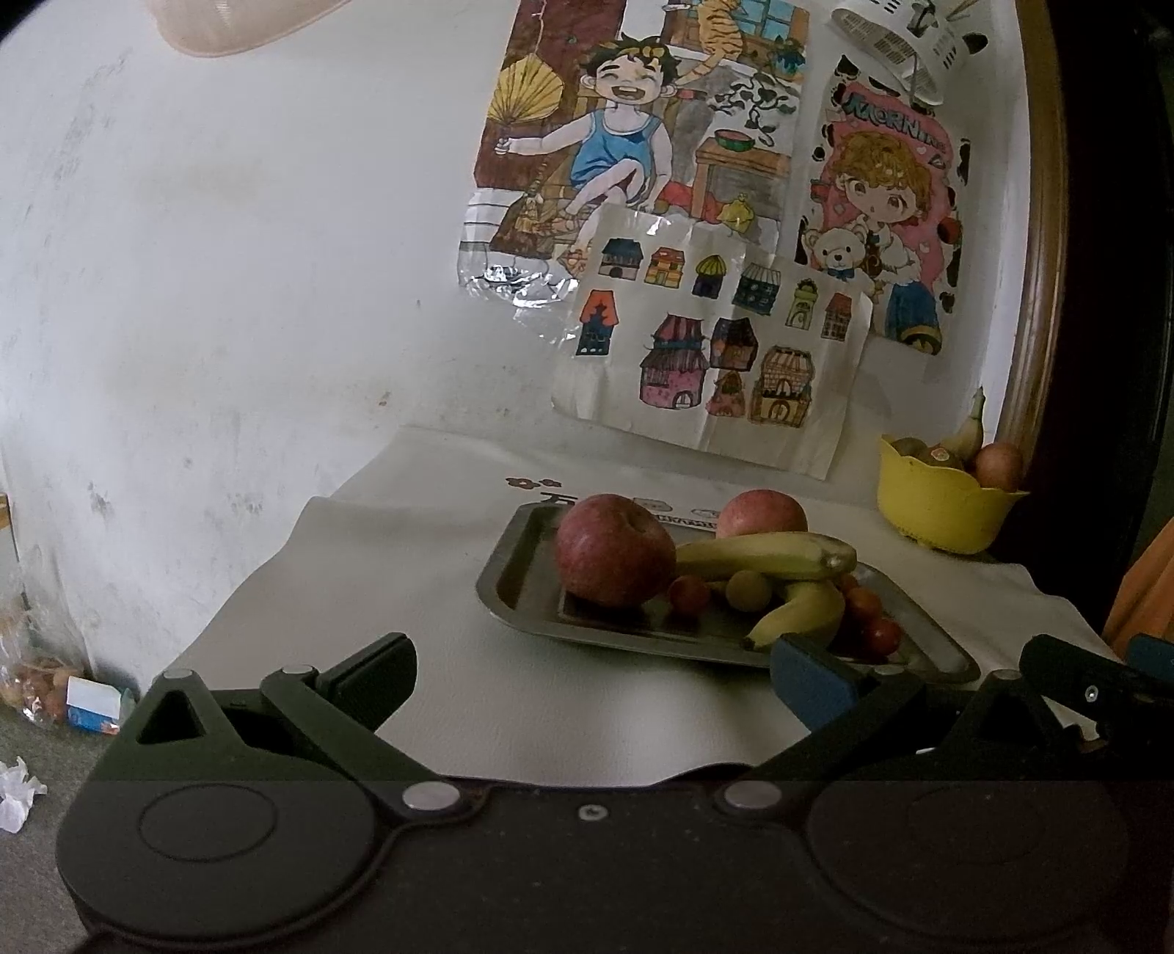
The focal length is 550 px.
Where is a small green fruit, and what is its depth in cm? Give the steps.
Location: (749, 589)
Edge pixels: (724, 591), (773, 591)
Span in the image = 773 - 724 = 49 px
Actual span ≈ 3.1 cm
Depth = focal length * actual span / span in the image = 550 * 3.1 / 49 = 34.8 cm
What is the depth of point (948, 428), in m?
0.674
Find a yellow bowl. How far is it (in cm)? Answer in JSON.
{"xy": [940, 507], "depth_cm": 52.4}
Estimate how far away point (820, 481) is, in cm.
68.7
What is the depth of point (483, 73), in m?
0.512
